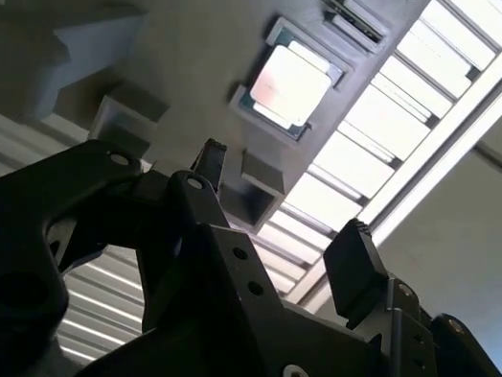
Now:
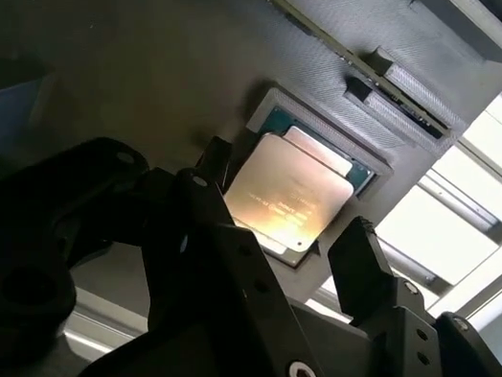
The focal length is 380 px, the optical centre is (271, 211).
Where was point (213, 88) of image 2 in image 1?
[244, 20]
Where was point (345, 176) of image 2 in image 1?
[325, 73]
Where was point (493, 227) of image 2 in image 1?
[425, 116]
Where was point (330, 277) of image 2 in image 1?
[319, 152]
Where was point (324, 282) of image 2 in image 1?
[316, 155]
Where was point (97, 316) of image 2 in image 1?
hidden
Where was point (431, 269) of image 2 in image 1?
[387, 148]
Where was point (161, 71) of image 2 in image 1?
[214, 9]
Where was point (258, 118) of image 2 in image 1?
[272, 36]
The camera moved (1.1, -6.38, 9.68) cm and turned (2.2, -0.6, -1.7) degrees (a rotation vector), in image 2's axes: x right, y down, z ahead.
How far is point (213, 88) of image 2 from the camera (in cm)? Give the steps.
Match in image 1: (244, 20)
Lens distortion: small
Corrected for the turn = (244, 20) rotated by (-2.2, 0.6, 1.7) degrees = (254, 37)
Parallax in y = 37 − 88 = -51 px
Pixels from centre = 37 − 211 = -174 px
Depth = (focal length × move down − pixels from centre × move ahead) / parallax = (380 × (-6.38) − (-174) × 9.68) / (-51) = (-2424.4 − (-1684.32)) / (-51) = -740.08 / (-51) = 14.5 cm
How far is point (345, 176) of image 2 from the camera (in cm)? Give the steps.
Match in image 1: (325, 73)
Lens distortion: small
Corrected for the turn = (325, 73) rotated by (-2.2, 0.6, 1.7) degrees = (332, 91)
Parallax in y = 91 − 176 = -85 px
Pixels from centre = 91 − 211 = -120 px
Depth = (focal length × move down − pixels from centre × move ahead) / parallax = (380 × (-6.38) − (-120) × 9.68) / (-85) = (-2424.4 − (-1161.6)) / (-85) = -1262.8 / (-85) = 14.9 cm
